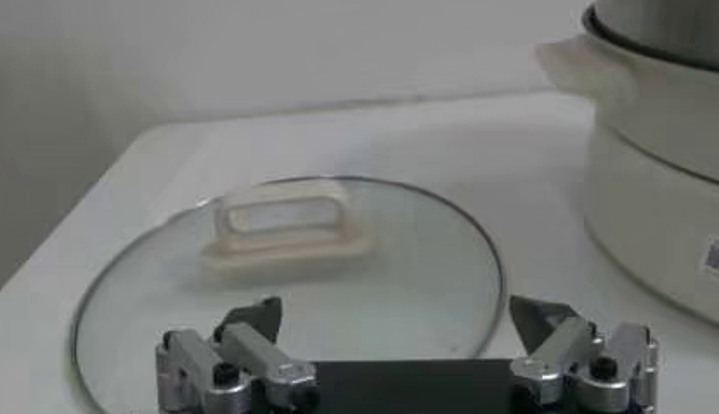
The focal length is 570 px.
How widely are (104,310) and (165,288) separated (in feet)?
0.14

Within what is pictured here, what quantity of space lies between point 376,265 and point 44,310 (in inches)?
9.48

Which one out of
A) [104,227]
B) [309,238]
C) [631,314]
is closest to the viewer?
[631,314]

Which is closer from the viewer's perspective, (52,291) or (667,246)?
(667,246)

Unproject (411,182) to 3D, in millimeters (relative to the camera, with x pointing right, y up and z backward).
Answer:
(47, 22, -516)

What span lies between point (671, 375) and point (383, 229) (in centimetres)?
22.1

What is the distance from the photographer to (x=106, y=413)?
1.077ft

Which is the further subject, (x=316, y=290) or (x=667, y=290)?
(x=316, y=290)

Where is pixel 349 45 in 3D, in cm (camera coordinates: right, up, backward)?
(-1.2, 18.8, -65.9)

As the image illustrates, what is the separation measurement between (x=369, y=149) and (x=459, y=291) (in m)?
0.24

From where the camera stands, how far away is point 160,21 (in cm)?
64.2

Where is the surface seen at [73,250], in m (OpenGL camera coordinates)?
(-0.239, -0.036, -0.479)

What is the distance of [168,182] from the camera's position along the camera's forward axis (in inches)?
22.30

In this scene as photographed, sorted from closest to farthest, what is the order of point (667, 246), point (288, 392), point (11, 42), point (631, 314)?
point (288, 392) → point (667, 246) → point (631, 314) → point (11, 42)

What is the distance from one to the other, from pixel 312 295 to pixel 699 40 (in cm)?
27.1

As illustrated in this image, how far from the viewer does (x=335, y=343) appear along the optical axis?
0.36 meters

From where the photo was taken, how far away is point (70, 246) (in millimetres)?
485

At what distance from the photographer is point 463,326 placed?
1.172 feet

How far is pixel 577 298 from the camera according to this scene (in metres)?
0.36

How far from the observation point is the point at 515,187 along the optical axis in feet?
1.61

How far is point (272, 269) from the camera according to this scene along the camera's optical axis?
0.42 metres

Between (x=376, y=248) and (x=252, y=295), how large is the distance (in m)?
0.10

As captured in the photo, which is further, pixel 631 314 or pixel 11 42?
pixel 11 42
